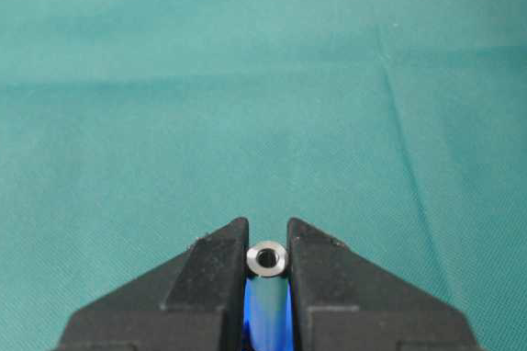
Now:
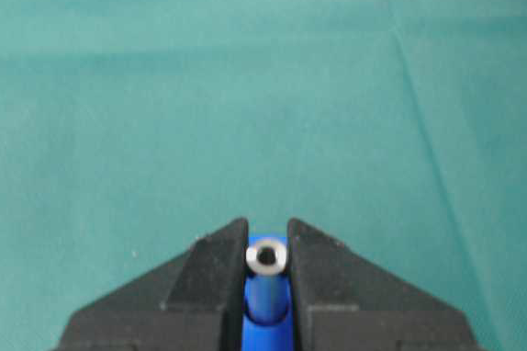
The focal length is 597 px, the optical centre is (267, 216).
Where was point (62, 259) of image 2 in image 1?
[70, 282]
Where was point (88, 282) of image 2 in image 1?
hidden
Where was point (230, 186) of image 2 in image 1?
[226, 212]
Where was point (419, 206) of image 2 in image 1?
[401, 233]
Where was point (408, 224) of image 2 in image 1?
[390, 250]
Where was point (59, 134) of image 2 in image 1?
[66, 162]
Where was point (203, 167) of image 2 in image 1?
[201, 194]
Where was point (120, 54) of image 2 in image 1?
[123, 83]
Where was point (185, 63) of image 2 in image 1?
[184, 92]
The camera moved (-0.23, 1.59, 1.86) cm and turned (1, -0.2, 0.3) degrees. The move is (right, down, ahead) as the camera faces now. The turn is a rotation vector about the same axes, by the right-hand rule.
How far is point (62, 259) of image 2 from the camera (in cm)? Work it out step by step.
Same point in image 1: (70, 282)
Lens distortion: small
Without the rotation = (70, 282) rotated by (-1, 0.2, -0.3) degrees = (72, 294)
Disparity in y = 294 - 259 = 35 px
Pixels from centre = 294 - 216 = 78 px
Depth = (focal length × move down - pixels from centre × move ahead) / disparity = (597 × 1.59 - 78 × 1.86) / 35 = (949.23 - 145.08) / 35 = 804.15 / 35 = 23.0 cm
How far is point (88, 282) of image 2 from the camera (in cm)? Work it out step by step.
Same point in image 1: hidden, so can't triangulate
Depth ≈ 23.0 cm
